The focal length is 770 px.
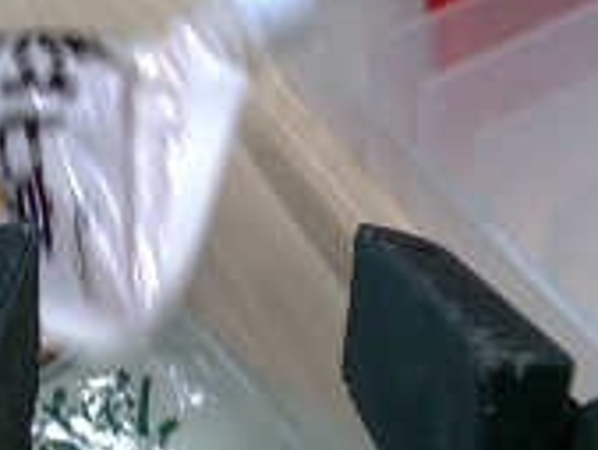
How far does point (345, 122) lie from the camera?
0.854 ft

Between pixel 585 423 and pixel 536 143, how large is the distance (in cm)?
15.1

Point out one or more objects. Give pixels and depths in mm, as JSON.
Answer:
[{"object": "pouch", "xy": [79, 171], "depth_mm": 149}]

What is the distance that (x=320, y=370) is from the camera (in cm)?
23.2

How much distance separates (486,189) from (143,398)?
0.108m

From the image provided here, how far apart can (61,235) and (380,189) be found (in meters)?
0.148

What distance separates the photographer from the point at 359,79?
254 millimetres

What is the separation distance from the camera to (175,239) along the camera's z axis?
0.148m

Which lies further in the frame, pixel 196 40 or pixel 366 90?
pixel 366 90

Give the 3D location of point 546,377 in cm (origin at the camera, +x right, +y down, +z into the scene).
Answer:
(2.2, 1.4, 7.7)

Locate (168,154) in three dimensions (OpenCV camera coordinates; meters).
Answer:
(-0.026, -0.014, 0.151)

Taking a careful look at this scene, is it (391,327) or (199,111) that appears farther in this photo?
(199,111)

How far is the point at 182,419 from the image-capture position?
21.3 cm

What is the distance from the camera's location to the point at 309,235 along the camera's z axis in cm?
26.7

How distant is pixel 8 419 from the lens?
7.6 centimetres

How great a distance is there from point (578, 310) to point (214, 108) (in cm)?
8.6

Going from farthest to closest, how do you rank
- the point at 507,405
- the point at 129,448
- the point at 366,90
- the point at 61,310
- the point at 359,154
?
the point at 359,154, the point at 366,90, the point at 129,448, the point at 61,310, the point at 507,405

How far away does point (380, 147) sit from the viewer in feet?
0.784
